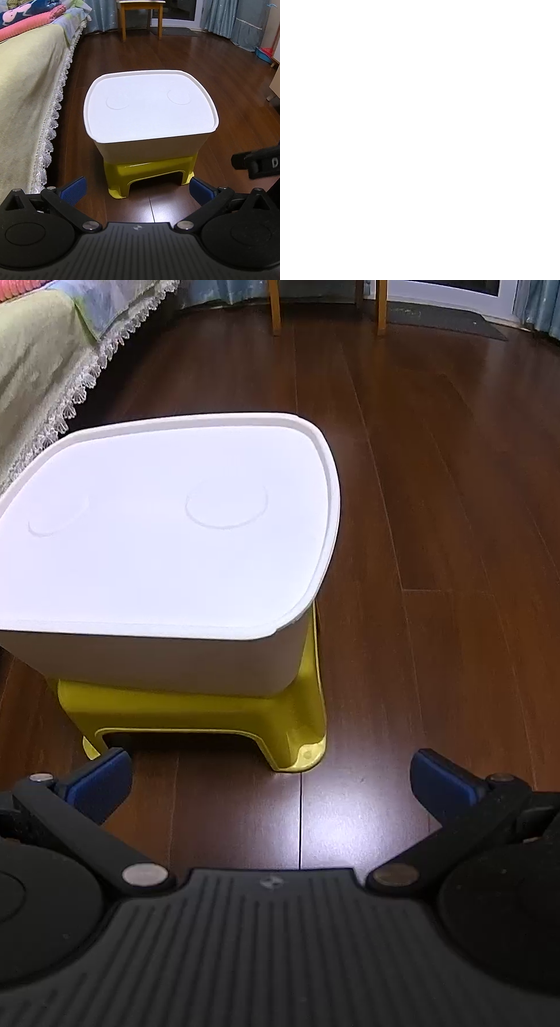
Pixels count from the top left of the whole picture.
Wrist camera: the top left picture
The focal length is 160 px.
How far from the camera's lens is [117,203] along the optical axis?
510 mm

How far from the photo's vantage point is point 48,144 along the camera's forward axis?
0.422 metres

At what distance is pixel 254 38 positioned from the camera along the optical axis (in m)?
1.365

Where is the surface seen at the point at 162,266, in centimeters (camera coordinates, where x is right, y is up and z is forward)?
(0.7, -3.9, 3.9)

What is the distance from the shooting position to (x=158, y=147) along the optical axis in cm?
39.4

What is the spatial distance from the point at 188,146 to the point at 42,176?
0.390 m

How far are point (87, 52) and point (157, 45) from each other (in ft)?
2.114

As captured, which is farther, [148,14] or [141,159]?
[148,14]

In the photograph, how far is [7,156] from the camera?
0.804 ft

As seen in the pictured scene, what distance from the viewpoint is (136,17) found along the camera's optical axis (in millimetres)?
1553

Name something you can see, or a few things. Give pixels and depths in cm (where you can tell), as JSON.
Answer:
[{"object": "small yellow plastic stool", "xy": [149, 174], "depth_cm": 47.9}, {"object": "green lace-edged cover", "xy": [9, 112]}, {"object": "white lidded storage box", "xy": [151, 110], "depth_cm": 39.1}]

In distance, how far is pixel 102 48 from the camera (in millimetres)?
1279

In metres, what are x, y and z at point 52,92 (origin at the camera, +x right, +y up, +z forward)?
(-0.336, 0.184, 0.542)

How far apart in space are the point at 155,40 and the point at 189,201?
4.940 ft

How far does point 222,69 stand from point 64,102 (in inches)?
47.31

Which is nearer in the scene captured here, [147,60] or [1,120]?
[1,120]

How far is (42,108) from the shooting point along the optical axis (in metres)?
0.446

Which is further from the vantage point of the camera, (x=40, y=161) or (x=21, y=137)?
(x=40, y=161)
